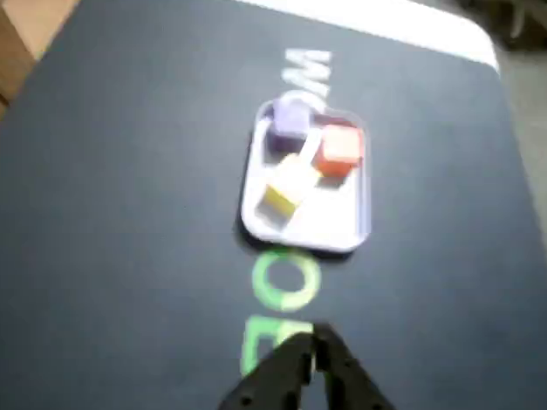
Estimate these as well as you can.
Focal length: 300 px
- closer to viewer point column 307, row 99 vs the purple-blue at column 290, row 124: purple-blue at column 290, row 124
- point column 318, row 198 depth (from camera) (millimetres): 195
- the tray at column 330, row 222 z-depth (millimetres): 191
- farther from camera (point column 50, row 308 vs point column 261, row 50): point column 261, row 50
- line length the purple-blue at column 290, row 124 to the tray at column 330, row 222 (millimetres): 66
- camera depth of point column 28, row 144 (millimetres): 159
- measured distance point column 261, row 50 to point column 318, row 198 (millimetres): 121
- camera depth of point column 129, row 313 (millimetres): 143
